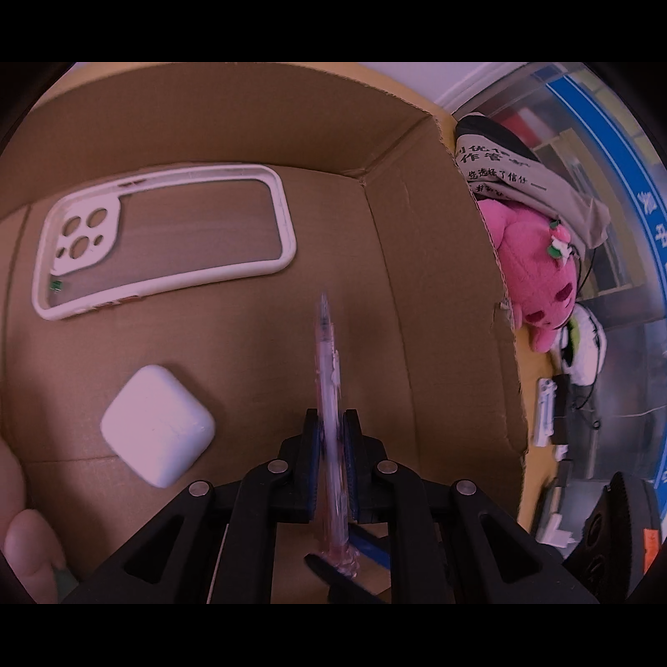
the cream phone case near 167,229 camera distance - 10 cm
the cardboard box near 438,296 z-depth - 13 cm
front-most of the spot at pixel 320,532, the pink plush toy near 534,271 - the spot at pixel 320,532
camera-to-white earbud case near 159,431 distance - 8 cm
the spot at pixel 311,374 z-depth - 13 cm
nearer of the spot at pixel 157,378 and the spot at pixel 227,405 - the spot at pixel 157,378
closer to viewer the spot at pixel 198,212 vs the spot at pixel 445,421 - the spot at pixel 198,212
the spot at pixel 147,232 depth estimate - 10 cm
